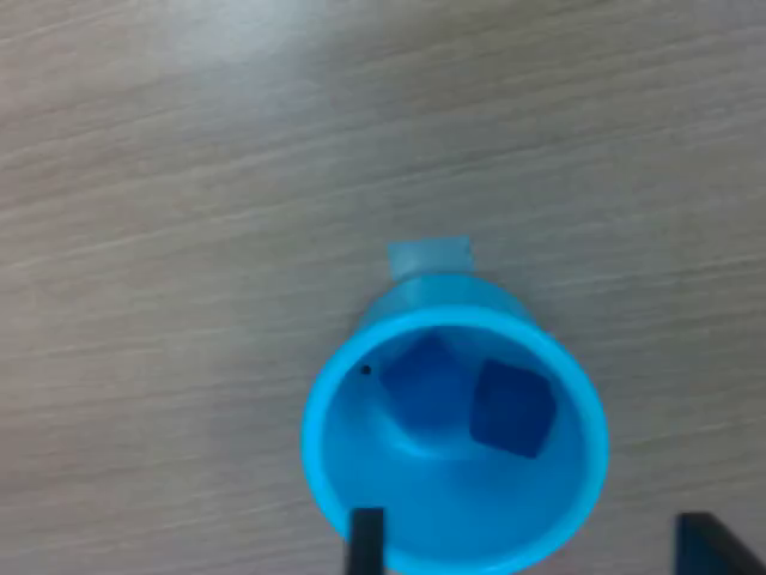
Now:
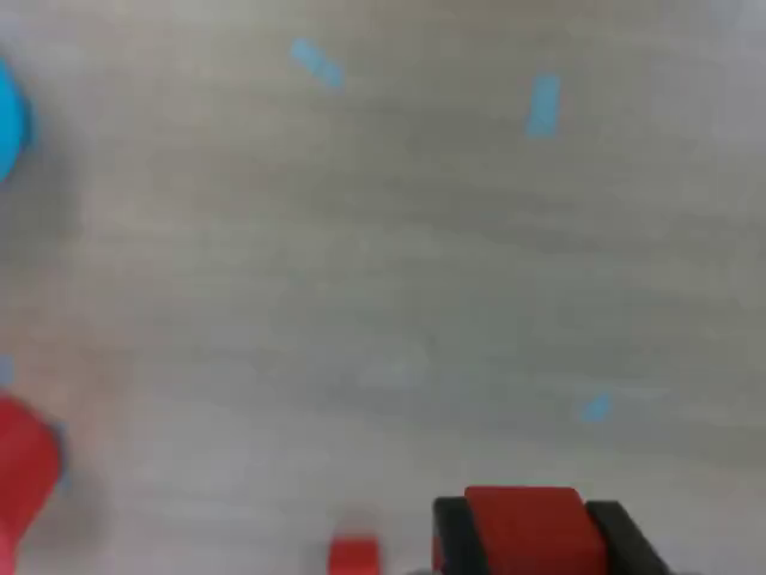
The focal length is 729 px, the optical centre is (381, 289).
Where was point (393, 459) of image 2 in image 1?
out of view
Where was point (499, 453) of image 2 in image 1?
out of view
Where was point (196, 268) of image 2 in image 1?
[734, 454]
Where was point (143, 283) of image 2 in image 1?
[677, 482]
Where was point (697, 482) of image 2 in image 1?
out of view
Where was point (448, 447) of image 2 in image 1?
out of view
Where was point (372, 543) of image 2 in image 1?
out of view
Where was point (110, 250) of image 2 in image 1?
[641, 458]
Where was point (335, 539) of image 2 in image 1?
out of view
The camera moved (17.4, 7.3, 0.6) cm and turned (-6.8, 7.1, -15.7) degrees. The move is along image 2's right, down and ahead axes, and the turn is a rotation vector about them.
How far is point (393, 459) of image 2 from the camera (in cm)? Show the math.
Match in image 1: out of view, so can't triangulate
Depth by eye: about 37.2 cm
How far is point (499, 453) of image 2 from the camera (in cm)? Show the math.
Match in image 1: out of view, so can't triangulate
Depth by eye: about 36.8 cm
